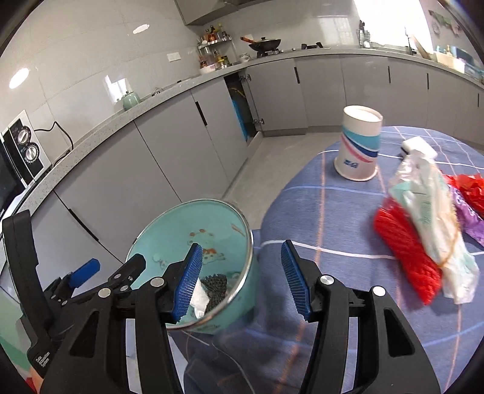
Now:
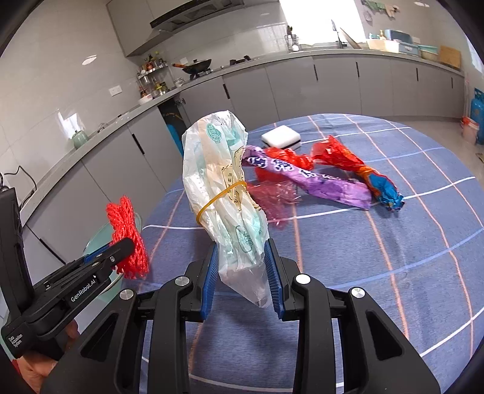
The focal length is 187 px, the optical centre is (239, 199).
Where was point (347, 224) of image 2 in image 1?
out of view
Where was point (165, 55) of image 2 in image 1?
[229, 28]
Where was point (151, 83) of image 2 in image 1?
[212, 55]
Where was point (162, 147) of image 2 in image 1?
[225, 121]
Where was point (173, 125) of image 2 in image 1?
[235, 100]
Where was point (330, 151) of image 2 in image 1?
[481, 192]
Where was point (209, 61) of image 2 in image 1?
[279, 41]
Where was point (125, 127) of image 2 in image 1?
[188, 93]
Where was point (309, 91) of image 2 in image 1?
[381, 93]
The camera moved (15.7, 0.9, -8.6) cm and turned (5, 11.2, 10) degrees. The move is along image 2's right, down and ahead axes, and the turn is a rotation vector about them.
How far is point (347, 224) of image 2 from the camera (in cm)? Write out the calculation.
Match in image 1: out of view, so can't triangulate
Depth by eye ≈ 18.2 cm
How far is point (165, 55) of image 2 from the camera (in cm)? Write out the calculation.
Match in image 1: (229, 28)
Lens distortion: too large to triangulate
Depth by eye ≈ 161.3 cm
